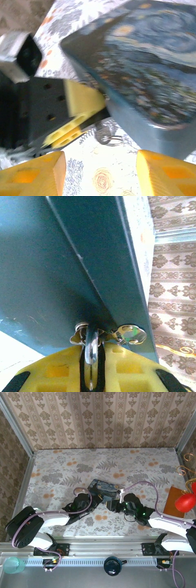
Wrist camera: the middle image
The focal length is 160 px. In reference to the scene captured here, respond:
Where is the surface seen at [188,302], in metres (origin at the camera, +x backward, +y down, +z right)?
(-0.659, 0.036, 0.365)

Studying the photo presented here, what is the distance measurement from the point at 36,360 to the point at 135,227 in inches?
16.83

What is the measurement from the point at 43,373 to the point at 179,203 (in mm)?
721

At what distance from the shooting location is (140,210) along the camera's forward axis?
49.3cm

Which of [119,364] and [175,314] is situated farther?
[175,314]

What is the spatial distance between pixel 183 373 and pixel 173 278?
0.377 metres

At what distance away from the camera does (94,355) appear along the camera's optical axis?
6.2 centimetres

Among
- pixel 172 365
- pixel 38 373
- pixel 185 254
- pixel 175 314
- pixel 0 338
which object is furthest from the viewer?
pixel 185 254

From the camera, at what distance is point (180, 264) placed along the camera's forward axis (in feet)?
2.346

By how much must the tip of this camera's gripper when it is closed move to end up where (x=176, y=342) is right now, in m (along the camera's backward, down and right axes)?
(-0.542, 0.157, 0.311)

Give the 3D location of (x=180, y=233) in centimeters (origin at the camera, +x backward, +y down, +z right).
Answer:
(-72.6, -27.1, 36.8)

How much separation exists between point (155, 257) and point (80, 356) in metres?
0.783

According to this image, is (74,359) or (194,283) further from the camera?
(194,283)

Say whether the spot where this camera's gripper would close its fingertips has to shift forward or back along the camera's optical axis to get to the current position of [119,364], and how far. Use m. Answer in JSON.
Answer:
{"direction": "back", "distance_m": 0.022}

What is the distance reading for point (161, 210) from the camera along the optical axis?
63.6cm

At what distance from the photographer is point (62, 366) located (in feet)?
0.230

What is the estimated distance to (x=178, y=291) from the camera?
27.02 inches

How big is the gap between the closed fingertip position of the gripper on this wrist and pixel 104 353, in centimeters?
1.7

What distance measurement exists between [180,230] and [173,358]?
548 millimetres

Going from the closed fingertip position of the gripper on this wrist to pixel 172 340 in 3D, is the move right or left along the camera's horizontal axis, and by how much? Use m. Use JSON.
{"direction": "right", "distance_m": 0.299}

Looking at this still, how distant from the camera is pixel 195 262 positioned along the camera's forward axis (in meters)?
0.691

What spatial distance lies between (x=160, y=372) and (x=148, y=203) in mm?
656

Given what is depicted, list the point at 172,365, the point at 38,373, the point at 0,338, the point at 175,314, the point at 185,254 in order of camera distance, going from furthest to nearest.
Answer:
the point at 185,254, the point at 175,314, the point at 172,365, the point at 0,338, the point at 38,373

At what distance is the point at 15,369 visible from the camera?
0.140 m

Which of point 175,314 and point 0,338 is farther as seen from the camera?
point 175,314

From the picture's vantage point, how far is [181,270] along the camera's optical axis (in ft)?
2.312

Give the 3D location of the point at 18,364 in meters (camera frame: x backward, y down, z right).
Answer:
(-0.142, 0.066, -0.074)
